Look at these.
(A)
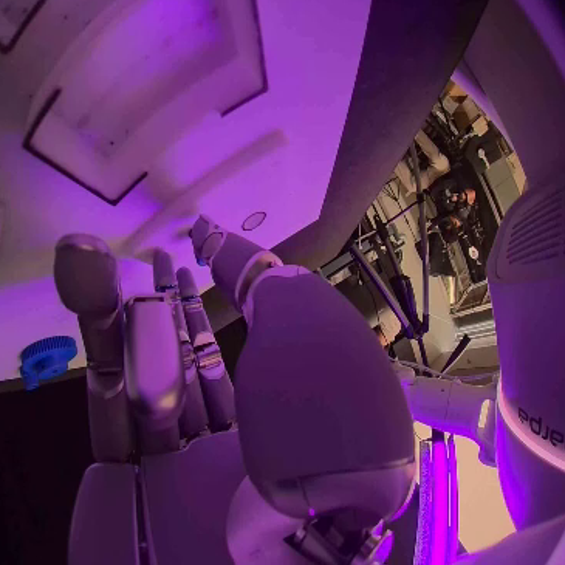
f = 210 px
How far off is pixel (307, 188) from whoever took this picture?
18.5 cm.
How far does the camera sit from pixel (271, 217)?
19.2 cm.
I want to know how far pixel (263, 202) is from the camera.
16.0 cm.
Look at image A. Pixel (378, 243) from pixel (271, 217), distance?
75.3 cm.
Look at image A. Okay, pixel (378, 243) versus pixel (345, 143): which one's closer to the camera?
Pixel (345, 143).
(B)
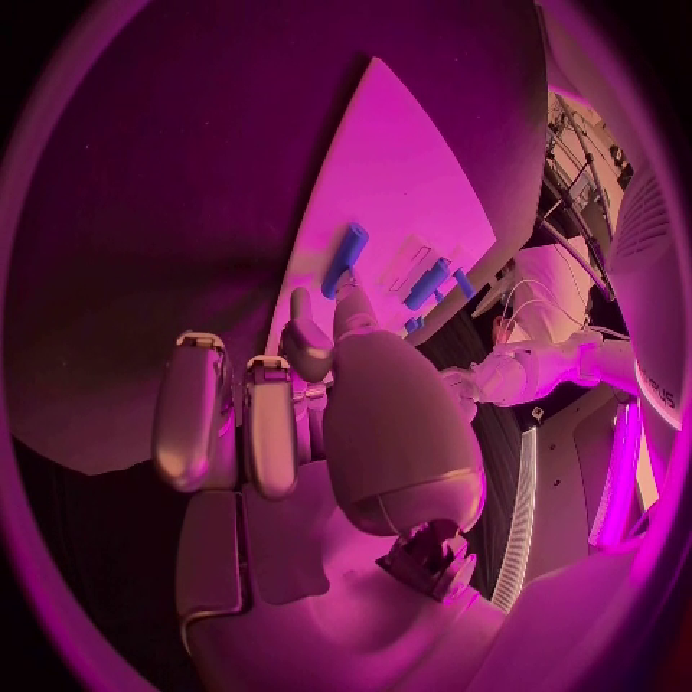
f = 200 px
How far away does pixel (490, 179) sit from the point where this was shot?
14.5 cm.
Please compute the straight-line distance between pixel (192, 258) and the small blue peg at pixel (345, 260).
9.3 cm.
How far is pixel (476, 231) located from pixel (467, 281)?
6.8 cm.
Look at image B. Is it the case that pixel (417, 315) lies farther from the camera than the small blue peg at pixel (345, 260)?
Yes.
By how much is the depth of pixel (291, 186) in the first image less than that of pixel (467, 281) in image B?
9.9 cm.
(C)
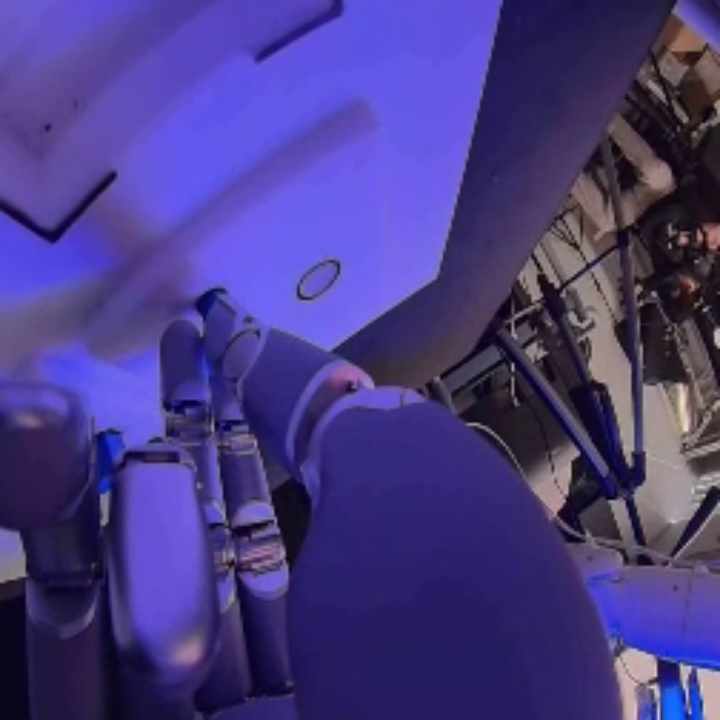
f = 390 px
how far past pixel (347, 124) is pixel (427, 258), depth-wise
12.6 cm.
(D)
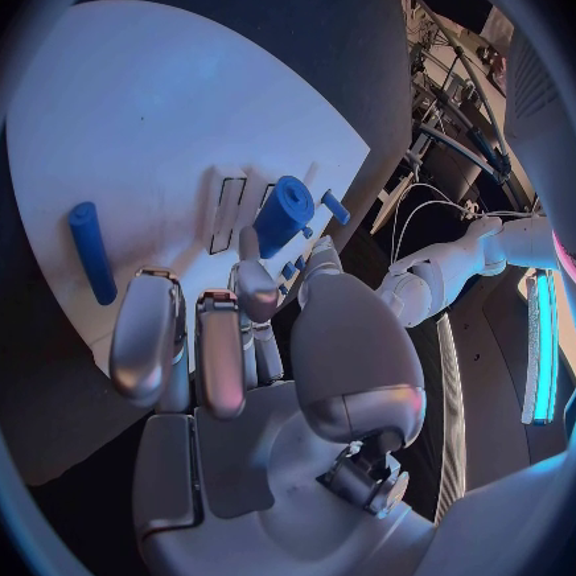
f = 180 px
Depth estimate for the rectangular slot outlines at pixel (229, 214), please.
11.9 cm.
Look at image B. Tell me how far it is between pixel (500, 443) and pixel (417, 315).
217.4 cm.
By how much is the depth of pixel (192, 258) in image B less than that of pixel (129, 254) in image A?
2.8 cm.
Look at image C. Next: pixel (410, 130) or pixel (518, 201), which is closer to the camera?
Pixel (410, 130).
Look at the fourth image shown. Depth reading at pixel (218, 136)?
8.4 cm.
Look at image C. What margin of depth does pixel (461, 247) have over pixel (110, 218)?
18.0 cm.
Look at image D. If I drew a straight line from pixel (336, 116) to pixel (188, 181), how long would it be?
15.2 cm.
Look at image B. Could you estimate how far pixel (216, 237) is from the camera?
8.4 cm.
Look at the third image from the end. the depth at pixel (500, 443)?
156.5 cm.
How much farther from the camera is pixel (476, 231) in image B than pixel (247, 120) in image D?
13.0 cm.
